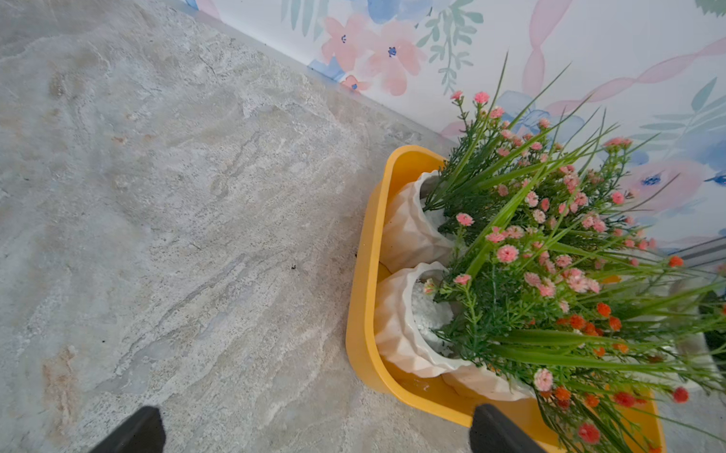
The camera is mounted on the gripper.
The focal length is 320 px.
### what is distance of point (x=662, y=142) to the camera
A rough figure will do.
~55 cm.

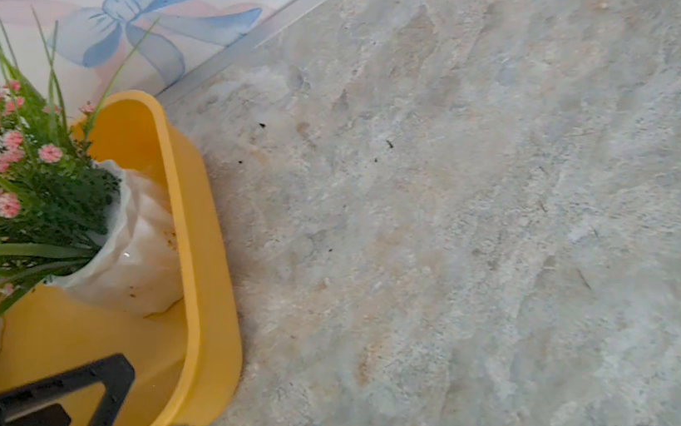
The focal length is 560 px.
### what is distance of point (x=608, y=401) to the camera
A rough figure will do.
~31 cm.

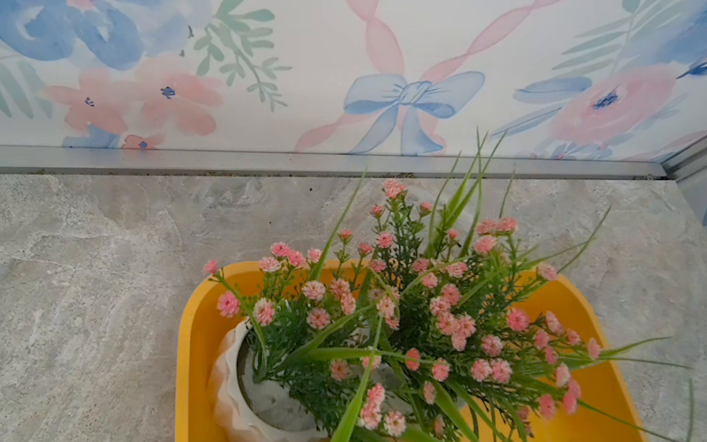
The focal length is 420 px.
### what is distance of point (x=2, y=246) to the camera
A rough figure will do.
~28 cm.

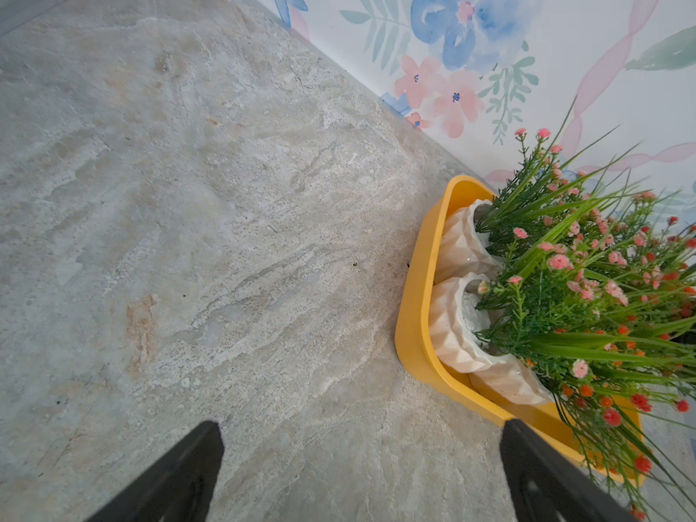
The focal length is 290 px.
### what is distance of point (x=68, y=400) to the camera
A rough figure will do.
~19 cm.

